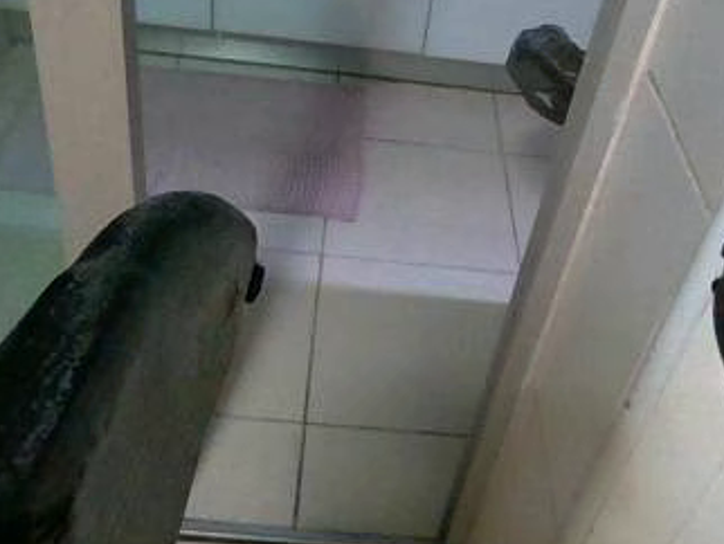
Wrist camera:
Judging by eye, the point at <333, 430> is 0.928 metres from the camera.
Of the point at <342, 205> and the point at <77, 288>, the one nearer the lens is the point at <77, 288>.
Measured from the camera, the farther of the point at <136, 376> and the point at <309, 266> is the point at <309, 266>.
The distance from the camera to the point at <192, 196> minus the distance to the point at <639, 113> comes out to -0.324 metres.
